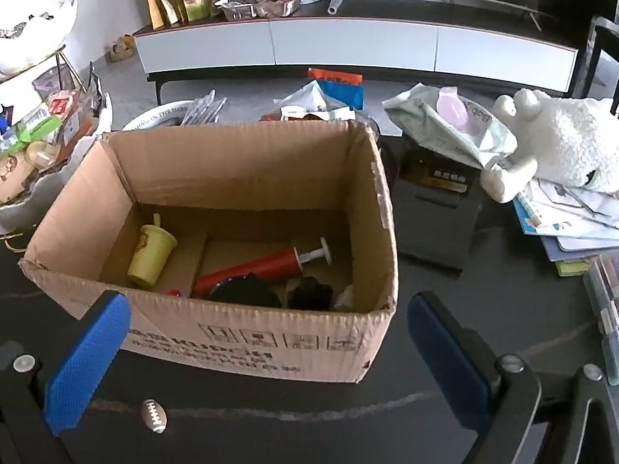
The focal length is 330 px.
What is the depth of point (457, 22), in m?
0.987
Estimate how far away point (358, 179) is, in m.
0.231
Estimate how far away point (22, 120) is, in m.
0.372
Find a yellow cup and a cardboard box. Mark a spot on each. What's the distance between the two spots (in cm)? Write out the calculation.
Yellow cup: at (157, 244), depth ~ 31.7 cm
Cardboard box: at (244, 193), depth ~ 27.3 cm
Difference across the image ~ 10.5 cm
Depth difference = 31.7 - 27.3 = 4.4 cm
Distance = sqrt(difference across the image**2 + depth difference**2) = sqrt(10.5**2 + 4.4**2) = 11.4 cm
